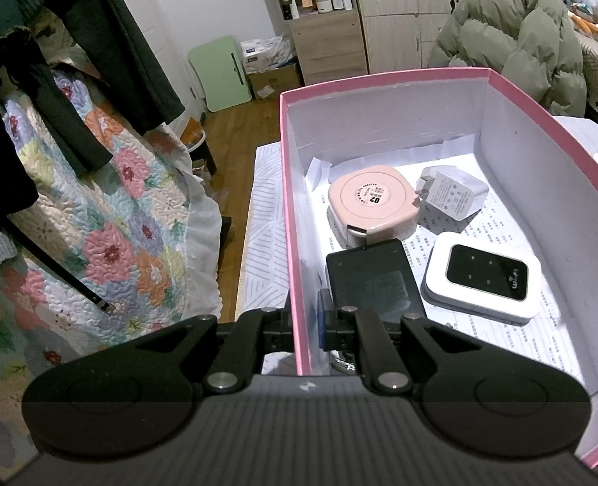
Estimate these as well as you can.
> How much distance separates the camera from pixel (96, 109) in mm?
Its depth is about 641 mm.
> Which one is more distant from the lens: pixel (207, 148) or pixel (242, 64)?
Pixel (242, 64) sits farther back.
> Taking 500 mm as the threshold, is pixel (504, 127) beyond it from the camera?
no
> Kindly provide the distance between pixel (531, 217) and pixel (242, 64). In mm, please.
The distance is about 2167 mm.
> What's the distance to pixel (531, 217) from the camera position in mm?
Around 191 mm.
> Is pixel (192, 233) nearer to the point the photo was taken from than pixel (454, 313)?
no
